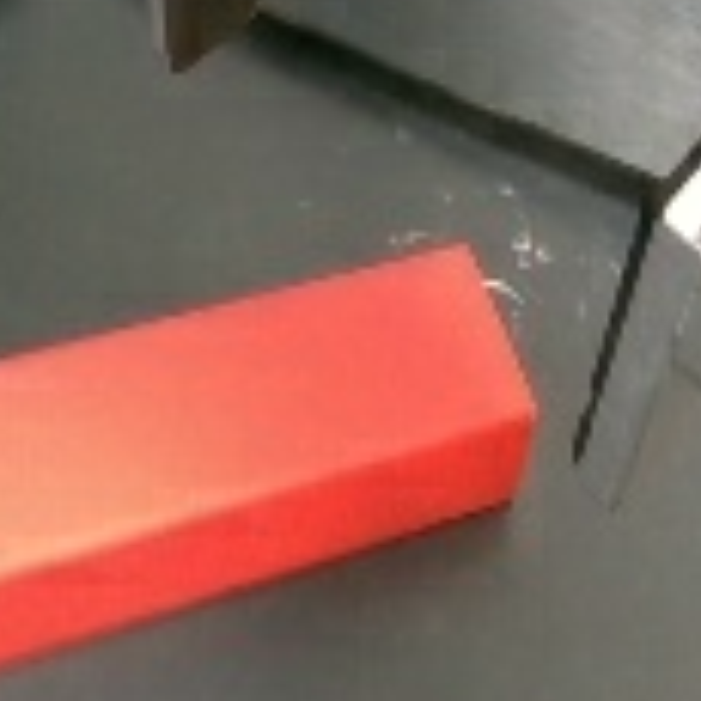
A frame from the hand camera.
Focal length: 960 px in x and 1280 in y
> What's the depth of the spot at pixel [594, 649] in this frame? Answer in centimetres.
20.2 cm
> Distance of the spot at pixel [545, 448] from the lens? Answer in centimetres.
22.8 cm
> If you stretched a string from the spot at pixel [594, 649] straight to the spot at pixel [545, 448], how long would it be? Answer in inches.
1.6 in
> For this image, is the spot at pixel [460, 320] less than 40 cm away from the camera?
Yes
